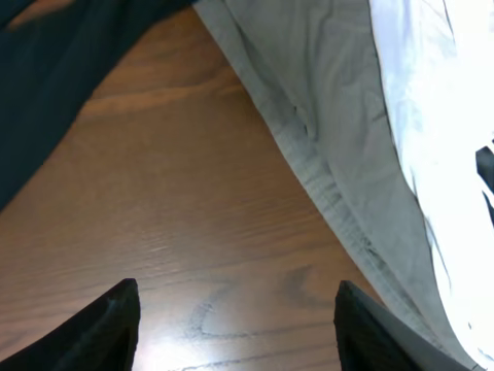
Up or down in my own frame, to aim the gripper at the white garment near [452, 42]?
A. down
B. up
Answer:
B
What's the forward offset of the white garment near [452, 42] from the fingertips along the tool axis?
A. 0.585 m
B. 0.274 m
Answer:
B
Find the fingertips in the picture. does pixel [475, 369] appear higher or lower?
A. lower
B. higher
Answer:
A
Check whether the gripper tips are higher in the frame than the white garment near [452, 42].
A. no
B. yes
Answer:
A
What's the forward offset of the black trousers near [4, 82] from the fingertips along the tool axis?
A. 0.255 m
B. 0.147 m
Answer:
A
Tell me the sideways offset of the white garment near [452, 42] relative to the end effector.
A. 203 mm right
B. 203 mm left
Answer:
A
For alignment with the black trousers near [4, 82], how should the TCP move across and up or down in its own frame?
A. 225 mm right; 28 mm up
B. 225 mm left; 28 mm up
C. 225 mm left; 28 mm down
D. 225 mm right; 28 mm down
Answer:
B
